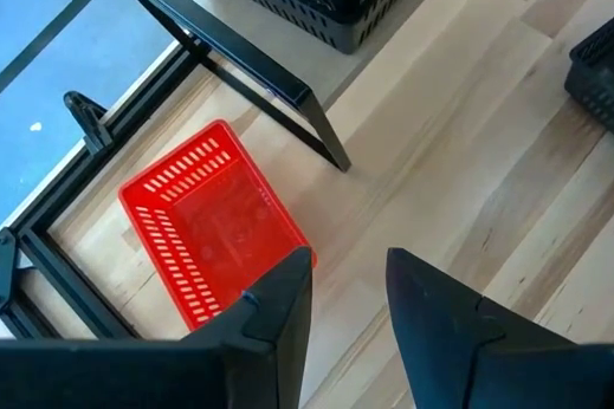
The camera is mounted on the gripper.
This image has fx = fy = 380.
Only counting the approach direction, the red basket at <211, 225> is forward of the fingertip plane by 9.6 inches.
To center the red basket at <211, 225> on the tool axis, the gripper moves 4.6 inches to the left and 3.7 inches down.
